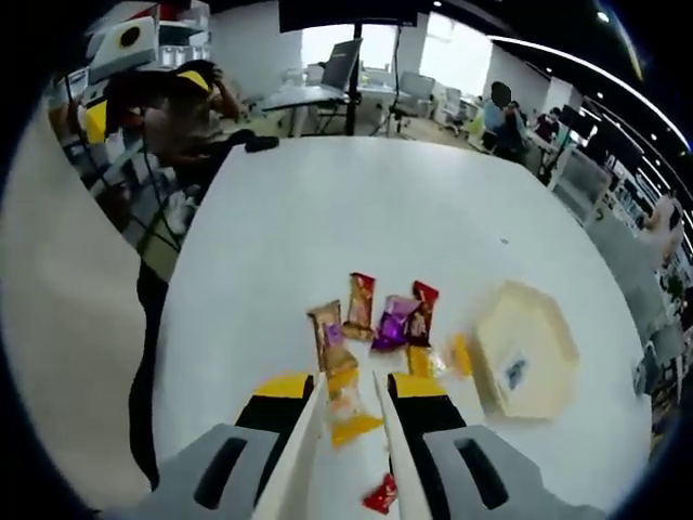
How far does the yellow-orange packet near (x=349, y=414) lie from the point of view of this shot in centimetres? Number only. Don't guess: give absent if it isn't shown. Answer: 18.1
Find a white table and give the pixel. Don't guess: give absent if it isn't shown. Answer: (x=326, y=206)
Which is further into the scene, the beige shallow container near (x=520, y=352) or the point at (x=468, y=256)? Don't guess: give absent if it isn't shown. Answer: point at (x=468, y=256)
